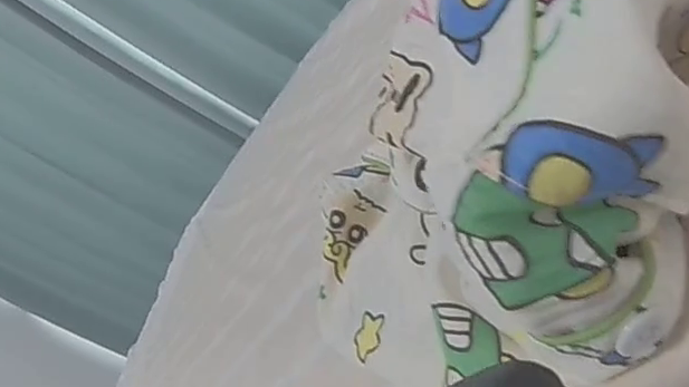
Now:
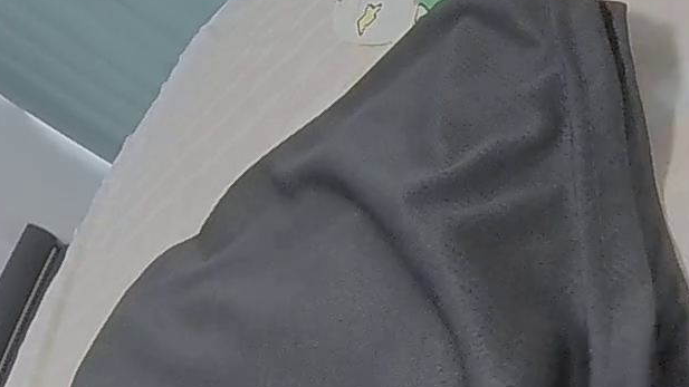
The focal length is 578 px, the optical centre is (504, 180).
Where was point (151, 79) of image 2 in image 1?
[152, 268]
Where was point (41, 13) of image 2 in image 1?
[30, 214]
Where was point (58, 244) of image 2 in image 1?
out of view
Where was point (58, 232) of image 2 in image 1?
out of view
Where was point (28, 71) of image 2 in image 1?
[26, 273]
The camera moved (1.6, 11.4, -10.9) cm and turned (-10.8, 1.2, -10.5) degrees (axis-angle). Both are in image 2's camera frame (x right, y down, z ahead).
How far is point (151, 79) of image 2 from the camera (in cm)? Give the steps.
In image 1: (152, 268)
Lens distortion: too large to triangulate
Depth: about 211.7 cm
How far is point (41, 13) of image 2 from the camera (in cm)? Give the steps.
In image 1: (30, 214)
Lens distortion: too large to triangulate
Depth: about 182.7 cm
